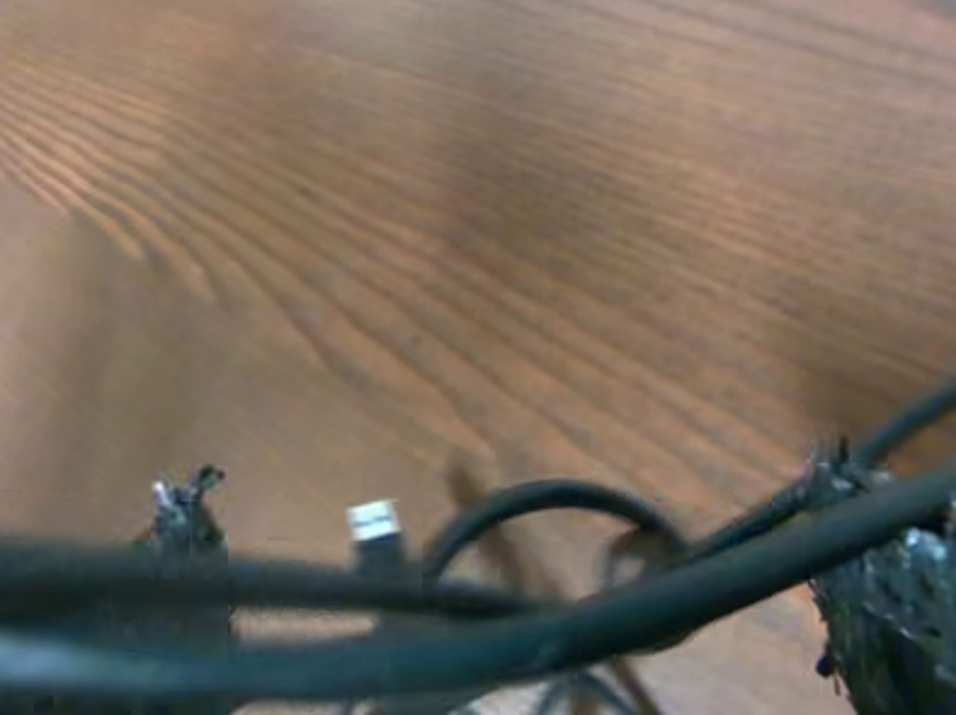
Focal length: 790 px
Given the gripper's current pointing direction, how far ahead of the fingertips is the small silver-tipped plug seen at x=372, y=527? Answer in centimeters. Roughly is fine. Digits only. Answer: 14
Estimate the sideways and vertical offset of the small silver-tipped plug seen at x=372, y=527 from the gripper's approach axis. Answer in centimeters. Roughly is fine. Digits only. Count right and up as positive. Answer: -4, -12
